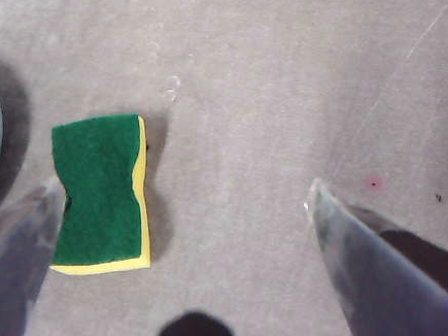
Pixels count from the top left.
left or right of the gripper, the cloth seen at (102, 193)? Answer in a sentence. Measured against the claw, the cloth seen at (102, 193) lies left.
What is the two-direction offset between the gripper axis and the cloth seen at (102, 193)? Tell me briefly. The gripper should go 56 mm left and 92 mm down.
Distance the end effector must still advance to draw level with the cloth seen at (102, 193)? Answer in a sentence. The along-axis distance from the fingertips to the cloth seen at (102, 193) works out to 147 mm.
